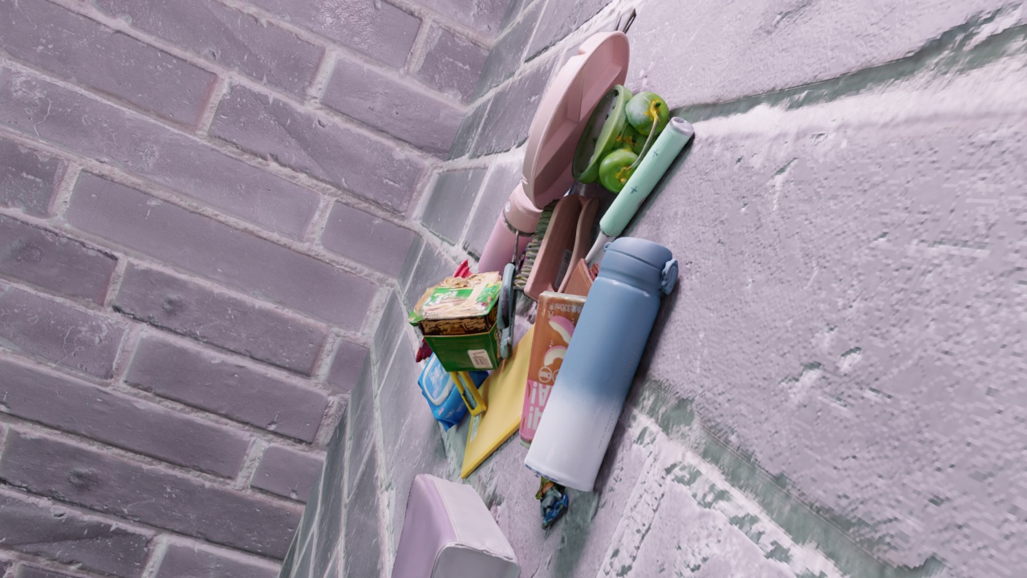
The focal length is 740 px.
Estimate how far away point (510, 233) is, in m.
1.038
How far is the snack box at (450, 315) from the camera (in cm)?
100.9
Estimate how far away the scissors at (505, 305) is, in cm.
93.5
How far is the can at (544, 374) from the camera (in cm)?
69.6
